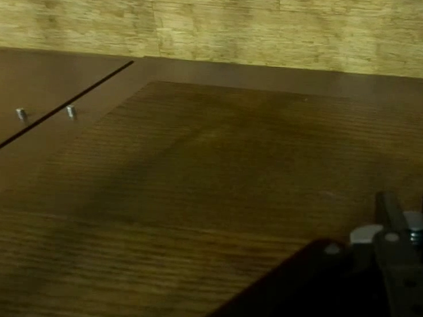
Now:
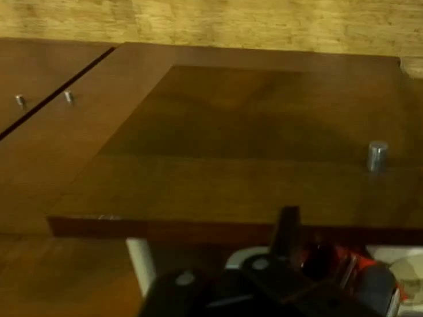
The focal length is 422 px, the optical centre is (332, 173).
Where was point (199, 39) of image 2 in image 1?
[221, 55]
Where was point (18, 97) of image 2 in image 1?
[19, 110]
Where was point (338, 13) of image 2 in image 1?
[370, 31]
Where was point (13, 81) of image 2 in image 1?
[20, 93]
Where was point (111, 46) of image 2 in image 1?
[130, 60]
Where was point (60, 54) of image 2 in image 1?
[76, 67]
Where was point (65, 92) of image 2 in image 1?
[68, 107]
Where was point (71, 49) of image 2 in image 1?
[88, 62]
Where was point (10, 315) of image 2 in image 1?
out of view
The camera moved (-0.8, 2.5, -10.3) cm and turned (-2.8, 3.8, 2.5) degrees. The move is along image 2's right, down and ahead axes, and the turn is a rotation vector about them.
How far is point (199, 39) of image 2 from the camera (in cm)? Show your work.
In image 1: (221, 55)
Lens distortion: small
With the camera's turn undone = (221, 55) rotated by (2.8, -3.8, -2.5) degrees = (183, 36)
Parallax in x = 183 - 199 = -16 px
Pixels from centre = 183 - 332 = -149 px
Depth = (focal length * move right - pixels from centre * move ahead) / parallax = (422 * (-0.8) - (-149) * (-10.3)) / (-16) = (-337.6 - 1534.7) / (-16) = -1872.3 / (-16) = 117.0 cm
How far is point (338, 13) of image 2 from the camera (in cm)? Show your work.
In image 1: (370, 31)
Lens distortion: small
With the camera's turn undone = (370, 31) rotated by (2.8, -3.8, -2.5) degrees = (336, 7)
Parallax in y = 7 - 13 = -6 px, too small to triangulate
Depth by eye ~ 112.8 cm
